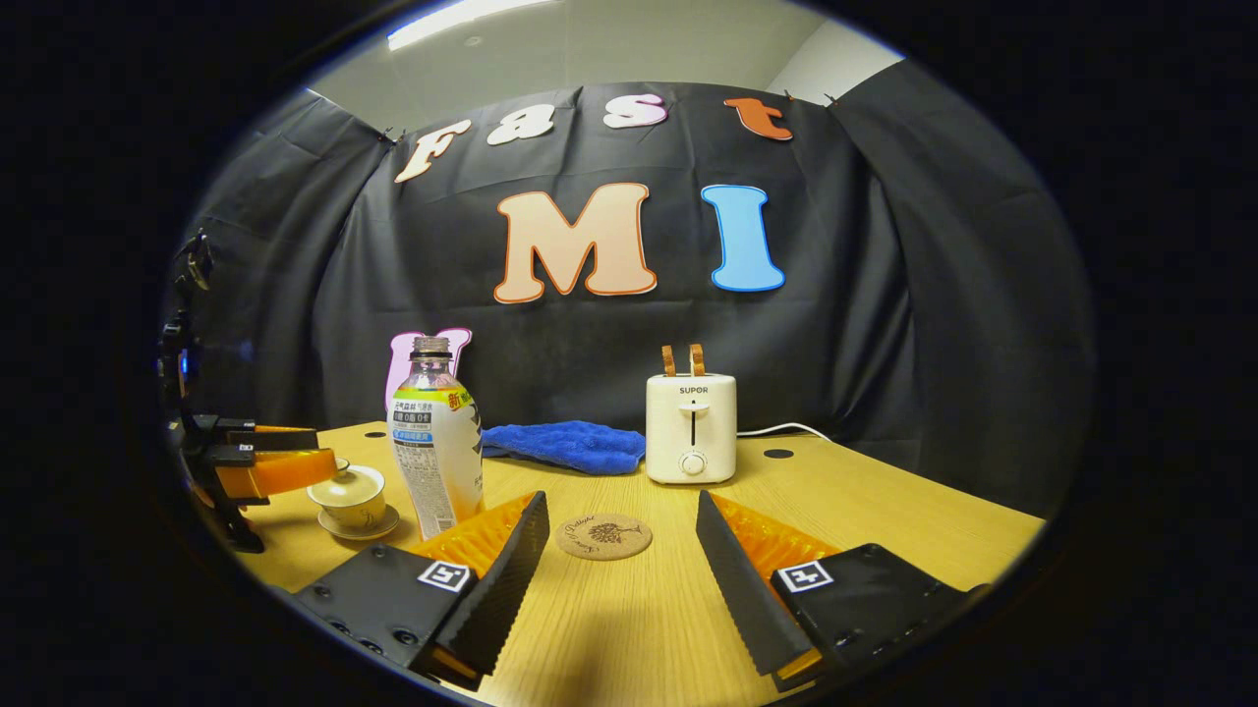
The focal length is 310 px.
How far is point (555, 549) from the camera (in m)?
0.262
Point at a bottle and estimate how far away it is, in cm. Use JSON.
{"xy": [434, 415], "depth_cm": 17.3}
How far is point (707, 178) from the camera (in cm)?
68.0
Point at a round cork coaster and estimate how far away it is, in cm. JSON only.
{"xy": [600, 536], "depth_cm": 29.2}
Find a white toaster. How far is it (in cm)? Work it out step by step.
Location: (692, 401)
Opposite edges: (646, 428), (736, 428)
Apparent span = 736 − 646 = 90 px
True span ≈ 13.4 cm
Distance = focal length × true span / apparent span = 310 × 13.4 / 90 = 46.2 cm
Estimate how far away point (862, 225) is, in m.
0.642
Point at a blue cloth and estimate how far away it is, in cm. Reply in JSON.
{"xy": [587, 448], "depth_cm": 52.9}
